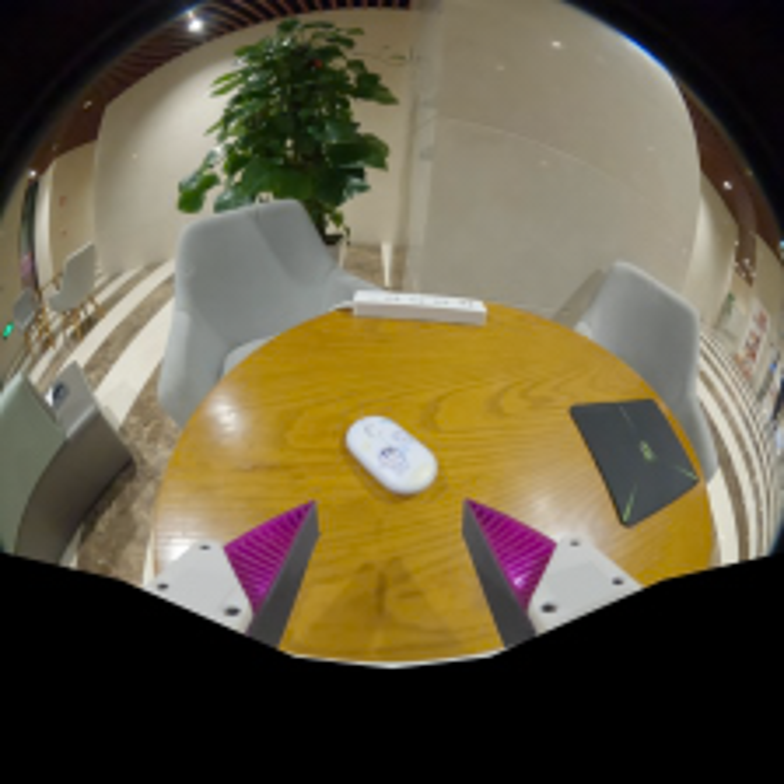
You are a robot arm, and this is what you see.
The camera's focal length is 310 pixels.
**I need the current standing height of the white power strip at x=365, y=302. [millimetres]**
28 millimetres

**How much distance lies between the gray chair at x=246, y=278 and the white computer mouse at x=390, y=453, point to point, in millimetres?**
881 millimetres

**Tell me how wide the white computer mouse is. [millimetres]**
58 millimetres

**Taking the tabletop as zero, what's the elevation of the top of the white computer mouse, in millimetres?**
23 millimetres

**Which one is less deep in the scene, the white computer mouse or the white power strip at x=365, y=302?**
The white computer mouse

